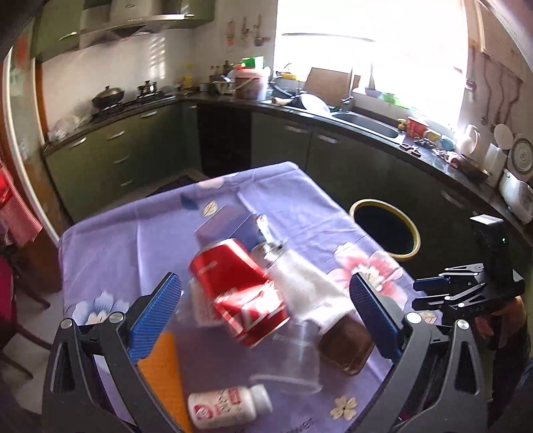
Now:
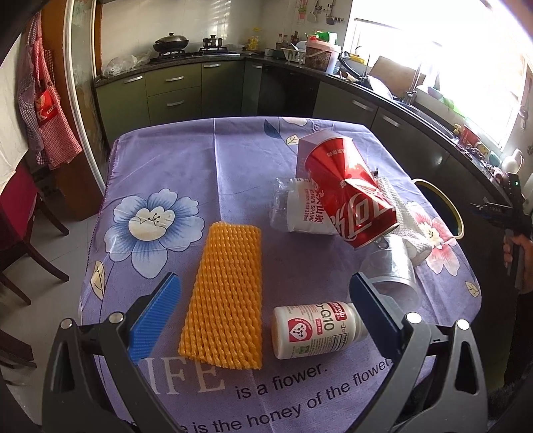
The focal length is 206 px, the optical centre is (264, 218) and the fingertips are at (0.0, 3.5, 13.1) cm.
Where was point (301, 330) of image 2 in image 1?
[203, 412]
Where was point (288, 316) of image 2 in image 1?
[193, 403]
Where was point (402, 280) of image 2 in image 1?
[292, 380]
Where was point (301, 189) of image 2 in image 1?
[196, 293]
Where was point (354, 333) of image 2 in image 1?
[253, 412]
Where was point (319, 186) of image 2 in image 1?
[206, 294]
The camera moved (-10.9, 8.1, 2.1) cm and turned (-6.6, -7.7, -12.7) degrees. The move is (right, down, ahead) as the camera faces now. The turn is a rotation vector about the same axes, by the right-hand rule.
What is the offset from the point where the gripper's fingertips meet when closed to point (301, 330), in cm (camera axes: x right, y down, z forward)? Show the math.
Match in image 1: (203, 412)
Lens distortion: too large to triangulate
Depth by eye ≈ 13.7 cm
Right of the camera ≈ 2.8 cm
Down from the camera ≈ 8.4 cm
From the fingertips = (right, down, depth) - fingertips = (2.8, 8.4, 13.7) - (0.0, 3.5, 13.1) = (2.8, 4.9, 0.6) cm
Would the fingertips close on that exact spot? no
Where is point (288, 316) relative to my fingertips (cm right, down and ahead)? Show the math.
Match in image 1: (193, 403)
Lens distortion: too large to triangulate
Depth by eye ≈ 14.6 cm
Right of the camera ≈ 1.8 cm
Down from the camera ≈ 7.6 cm
From the fingertips = (right, down, depth) - fingertips = (1.8, 7.6, 14.6) - (0.0, 3.5, 13.1) = (1.8, 4.1, 1.5) cm
Would the fingertips close on that exact spot? no
